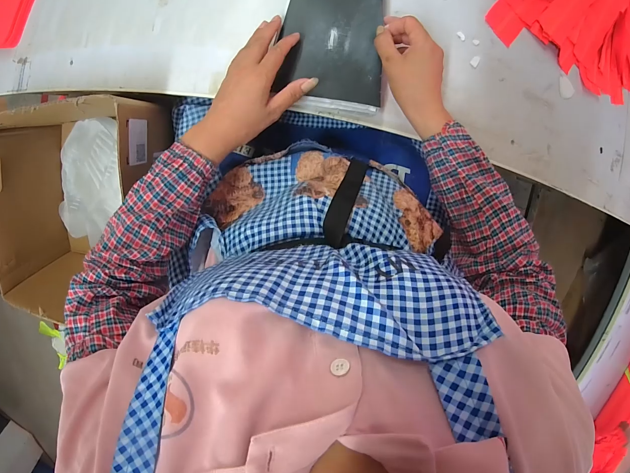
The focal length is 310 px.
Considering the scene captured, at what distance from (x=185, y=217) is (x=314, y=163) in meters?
0.188

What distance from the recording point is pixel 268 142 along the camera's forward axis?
0.502 m

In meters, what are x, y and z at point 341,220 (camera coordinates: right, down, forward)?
(0.026, -0.016, 0.313)

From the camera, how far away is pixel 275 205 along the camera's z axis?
1.133 ft

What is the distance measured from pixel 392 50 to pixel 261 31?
0.151 metres

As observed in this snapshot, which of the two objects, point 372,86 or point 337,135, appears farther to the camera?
point 337,135

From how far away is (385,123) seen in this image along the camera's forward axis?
401 millimetres

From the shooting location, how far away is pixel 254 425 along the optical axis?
13.8cm

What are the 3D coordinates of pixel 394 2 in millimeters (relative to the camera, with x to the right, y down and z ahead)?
(113, -331, 338)

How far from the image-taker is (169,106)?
0.425 metres

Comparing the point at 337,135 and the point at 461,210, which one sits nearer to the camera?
the point at 461,210

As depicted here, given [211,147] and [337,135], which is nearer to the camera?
[211,147]

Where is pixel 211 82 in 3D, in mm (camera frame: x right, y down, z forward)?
(-142, -210, 372)

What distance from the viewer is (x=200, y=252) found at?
1.222ft

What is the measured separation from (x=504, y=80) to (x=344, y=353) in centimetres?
45.7

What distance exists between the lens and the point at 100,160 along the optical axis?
55.4 cm

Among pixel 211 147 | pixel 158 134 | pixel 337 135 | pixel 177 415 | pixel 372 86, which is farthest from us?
pixel 337 135

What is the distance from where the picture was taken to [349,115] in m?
0.390

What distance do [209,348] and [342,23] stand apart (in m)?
0.377

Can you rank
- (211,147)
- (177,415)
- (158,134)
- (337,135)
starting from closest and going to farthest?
1. (177,415)
2. (211,147)
3. (158,134)
4. (337,135)

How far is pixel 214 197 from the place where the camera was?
398mm

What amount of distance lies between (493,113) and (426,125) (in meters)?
0.190

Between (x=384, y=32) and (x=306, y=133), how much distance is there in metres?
0.258
